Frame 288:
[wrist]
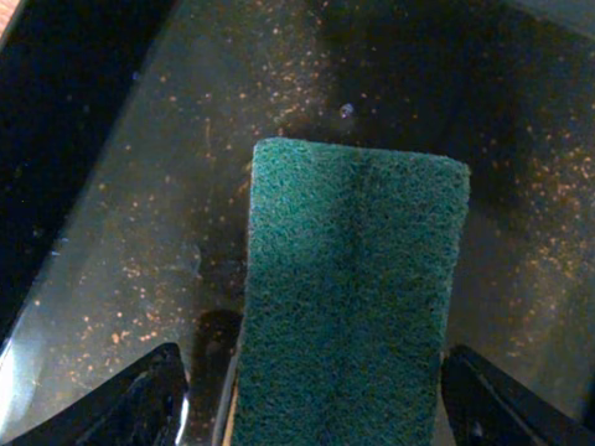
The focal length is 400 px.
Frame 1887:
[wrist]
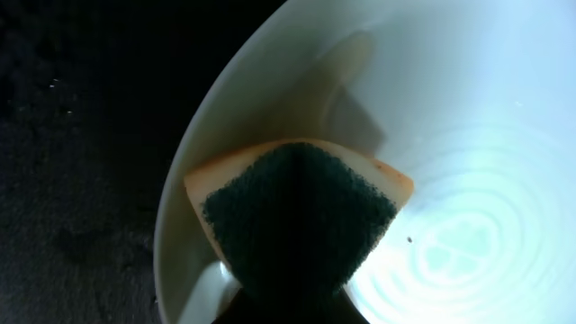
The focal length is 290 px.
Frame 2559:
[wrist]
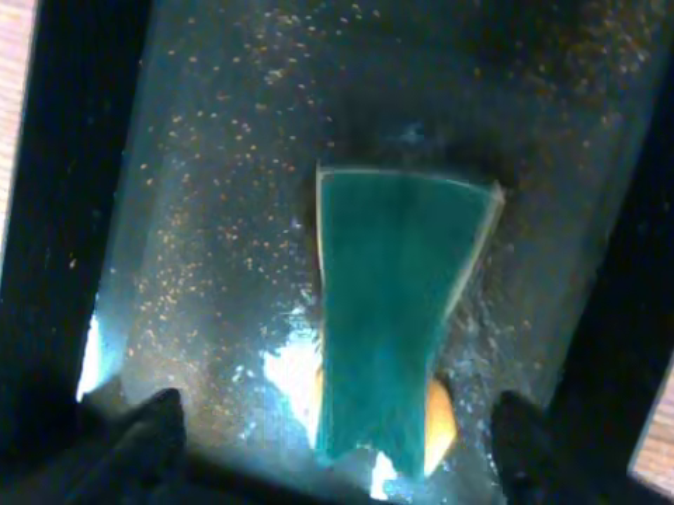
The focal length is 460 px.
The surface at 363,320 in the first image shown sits 0.09 m from the camera.
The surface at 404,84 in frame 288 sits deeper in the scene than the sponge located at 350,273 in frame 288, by 0.04 m.
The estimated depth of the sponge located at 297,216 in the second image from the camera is 0.07 m.
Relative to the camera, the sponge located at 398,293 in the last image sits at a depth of 0.13 m.
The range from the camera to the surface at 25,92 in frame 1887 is 0.08 m.
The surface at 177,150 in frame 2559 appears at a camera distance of 0.16 m.
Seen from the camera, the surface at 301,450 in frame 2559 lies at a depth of 0.17 m.
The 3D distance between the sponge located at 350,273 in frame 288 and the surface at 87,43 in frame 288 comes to 0.09 m.
